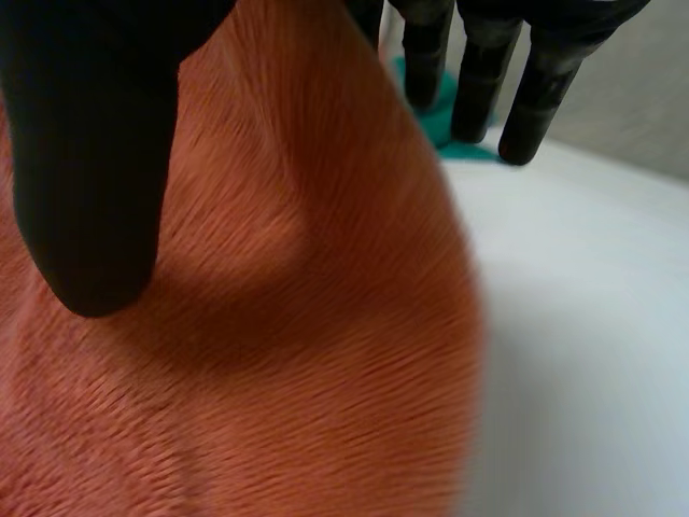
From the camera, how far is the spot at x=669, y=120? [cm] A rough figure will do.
49 cm
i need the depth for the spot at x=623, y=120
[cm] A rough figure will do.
53 cm
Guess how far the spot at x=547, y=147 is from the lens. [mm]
584 mm
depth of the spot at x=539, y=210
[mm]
354 mm
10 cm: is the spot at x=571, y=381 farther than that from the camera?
Yep
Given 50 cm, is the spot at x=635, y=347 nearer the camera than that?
Yep
